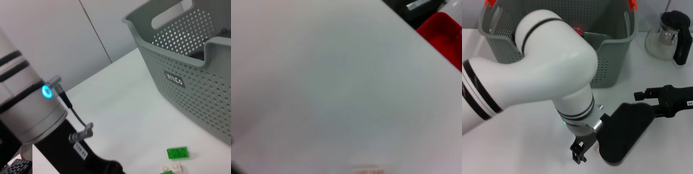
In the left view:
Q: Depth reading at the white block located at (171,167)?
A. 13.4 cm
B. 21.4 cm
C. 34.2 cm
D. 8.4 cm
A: C. 34.2 cm
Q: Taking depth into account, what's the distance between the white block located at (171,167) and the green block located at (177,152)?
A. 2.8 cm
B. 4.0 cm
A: A. 2.8 cm
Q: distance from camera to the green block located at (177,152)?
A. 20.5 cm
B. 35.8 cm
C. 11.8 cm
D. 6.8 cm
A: B. 35.8 cm
